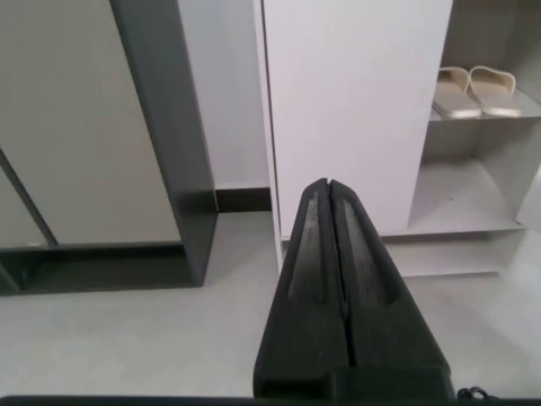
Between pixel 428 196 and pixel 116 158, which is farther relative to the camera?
pixel 428 196

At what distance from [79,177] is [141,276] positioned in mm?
254

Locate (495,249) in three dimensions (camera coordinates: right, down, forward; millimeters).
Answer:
(457, 95, 729)

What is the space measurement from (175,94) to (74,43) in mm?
184

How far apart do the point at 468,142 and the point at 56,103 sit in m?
0.790

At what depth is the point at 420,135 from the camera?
1.821ft

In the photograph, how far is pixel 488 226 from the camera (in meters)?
0.671

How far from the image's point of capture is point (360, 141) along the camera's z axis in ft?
1.842

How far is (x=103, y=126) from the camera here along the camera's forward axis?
0.559 m

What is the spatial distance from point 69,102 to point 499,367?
79.9 centimetres

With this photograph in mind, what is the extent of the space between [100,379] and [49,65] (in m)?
0.513

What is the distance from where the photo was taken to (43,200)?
648mm

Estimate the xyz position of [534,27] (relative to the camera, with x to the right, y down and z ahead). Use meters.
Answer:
(0.446, -0.296, 0.603)

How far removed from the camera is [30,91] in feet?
1.751

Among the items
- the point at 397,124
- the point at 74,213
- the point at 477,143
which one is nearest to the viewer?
the point at 397,124

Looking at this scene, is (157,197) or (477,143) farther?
(477,143)

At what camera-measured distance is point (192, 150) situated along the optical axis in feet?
2.451

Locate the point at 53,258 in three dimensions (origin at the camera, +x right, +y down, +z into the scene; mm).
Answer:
(-464, 120, 836)

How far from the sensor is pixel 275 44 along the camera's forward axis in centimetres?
47.9

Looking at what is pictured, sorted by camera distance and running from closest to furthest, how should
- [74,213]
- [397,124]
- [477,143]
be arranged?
[397,124] < [74,213] < [477,143]

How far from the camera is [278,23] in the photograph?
1.519 ft

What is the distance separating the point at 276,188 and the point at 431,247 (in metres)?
0.378

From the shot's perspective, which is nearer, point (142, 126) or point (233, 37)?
point (142, 126)
